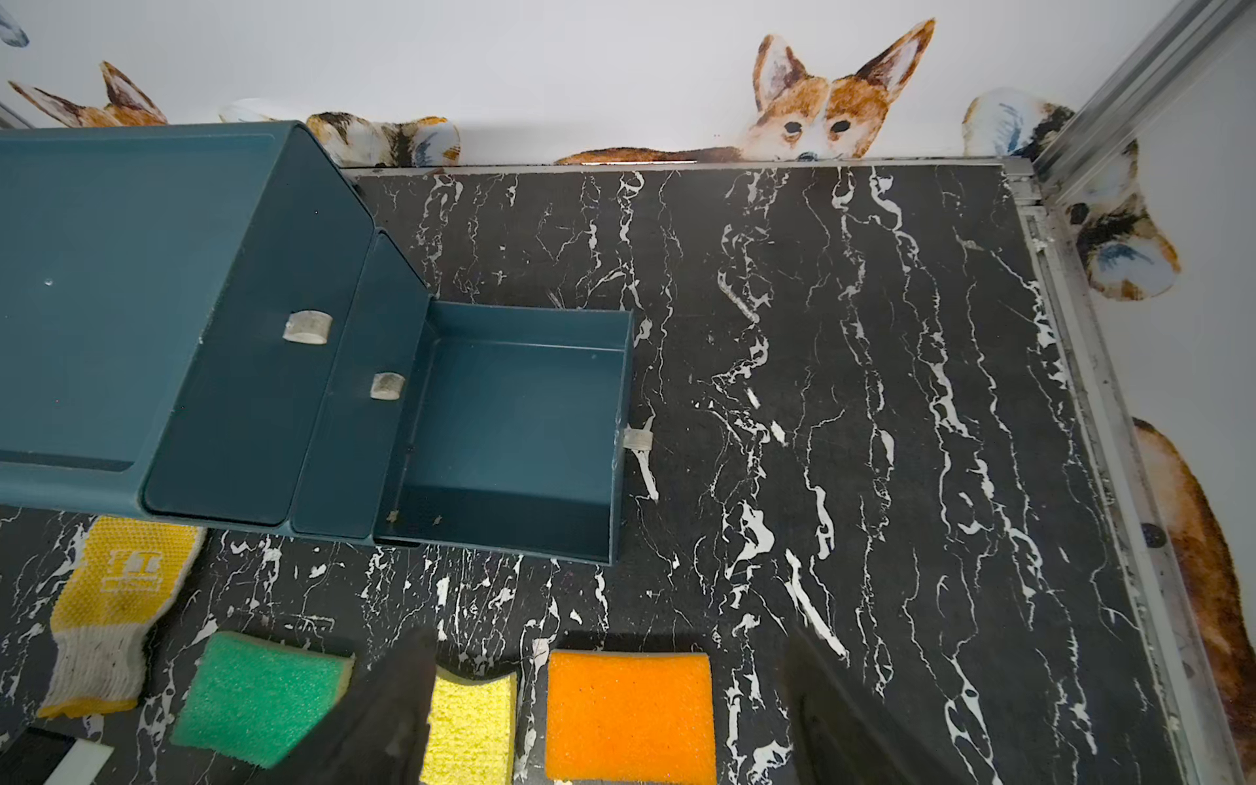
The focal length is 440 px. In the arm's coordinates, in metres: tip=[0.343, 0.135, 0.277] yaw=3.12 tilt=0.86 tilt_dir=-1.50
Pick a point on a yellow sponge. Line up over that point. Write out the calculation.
Yellow sponge: at (468, 756)
Going straight down, the gripper lands at: (647, 608)
Error right in the picture ≈ -0.123 m
Error up in the picture ≈ -0.088 m
Picture right, in the arm's axes = (cos(yaw), sin(yaw)) = (cos(3.12), sin(3.12)) = (-1.000, 0.022)
Picture up, in the arm's axes = (-sin(yaw), cos(yaw)) = (-0.022, -1.000)
Move = error right · picture right + error up · picture up = -0.123 · (-1.000, 0.022) + (-0.088) · (-0.022, -1.000) = (0.125, 0.085) m
Goal = tip + move = (0.343, 0.135) + (0.125, 0.085) = (0.468, 0.220) m
Length of the move = √(0.125² + 0.085²) = 0.151 m
Already lined up (within 0.02 m)? 0.151 ≥ 0.02, so no
